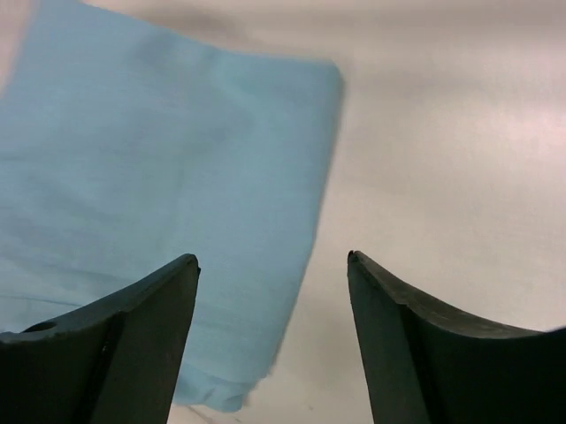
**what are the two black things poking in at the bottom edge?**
the gripper's fingers

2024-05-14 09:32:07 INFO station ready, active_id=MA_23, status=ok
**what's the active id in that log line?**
the active id is MA_23.

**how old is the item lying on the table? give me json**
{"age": null, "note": "can't tell from the photo"}

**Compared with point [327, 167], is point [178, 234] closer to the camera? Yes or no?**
no

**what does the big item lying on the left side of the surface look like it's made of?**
it looks like it's made of soft fabric.

